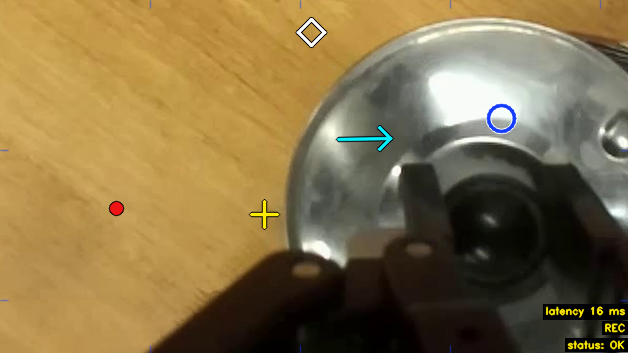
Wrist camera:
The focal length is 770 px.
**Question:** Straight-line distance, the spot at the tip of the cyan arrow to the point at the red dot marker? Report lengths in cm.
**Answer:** ~17.8 centimeters

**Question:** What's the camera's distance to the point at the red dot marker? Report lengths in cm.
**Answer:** ~33.4 centimeters

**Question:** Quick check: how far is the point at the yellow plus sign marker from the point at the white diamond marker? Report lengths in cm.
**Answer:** ~7.9 centimeters

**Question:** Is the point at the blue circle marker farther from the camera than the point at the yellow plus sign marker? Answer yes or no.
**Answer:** no

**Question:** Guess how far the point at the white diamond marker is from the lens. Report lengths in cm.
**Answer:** ~30.4 centimeters

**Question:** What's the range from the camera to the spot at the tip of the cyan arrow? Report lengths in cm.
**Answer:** ~19.0 centimeters

